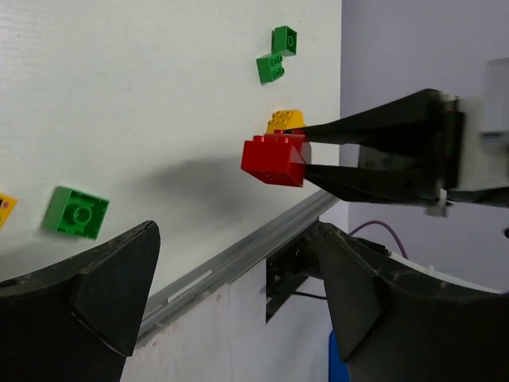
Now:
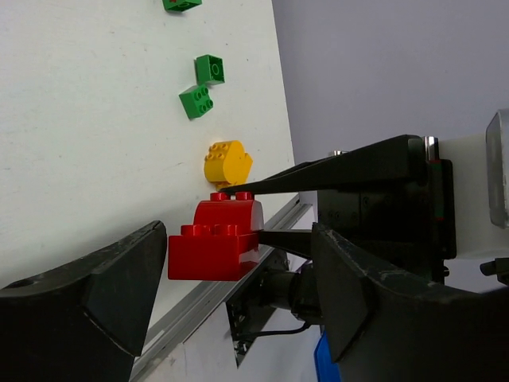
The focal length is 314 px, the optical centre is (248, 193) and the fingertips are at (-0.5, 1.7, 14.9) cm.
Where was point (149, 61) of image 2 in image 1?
[237, 25]
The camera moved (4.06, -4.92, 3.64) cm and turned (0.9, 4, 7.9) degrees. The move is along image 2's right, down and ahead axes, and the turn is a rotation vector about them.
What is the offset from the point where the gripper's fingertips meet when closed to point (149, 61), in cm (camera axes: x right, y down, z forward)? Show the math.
Same point in image 1: (237, 25)
Lens distortion: small
Corrected for the turn = (237, 25) rotated by (-0.9, -4, -7.9) degrees = (193, 35)
Shift in x = 193 - 149 = 44 px
Pixels from centre = 193 - 248 = -55 px
Depth = (focal length * move right - pixels from centre * move ahead) / shift = (314 * 4.06 - (-55) * 3.64) / 44 = (1274.84 - (-200.2)) / 44 = 1475.04 / 44 = 33.5 cm
Right of the camera ~ -10.6 cm
Down from the camera ~ -14.2 cm
Offset = (right, down, depth) - fingertips = (-10.6, -14.2, 33.5) - (-0.5, 1.7, 14.9) = (-10.1, -15.9, 18.6) cm
Would closing now pinch that exact spot? no
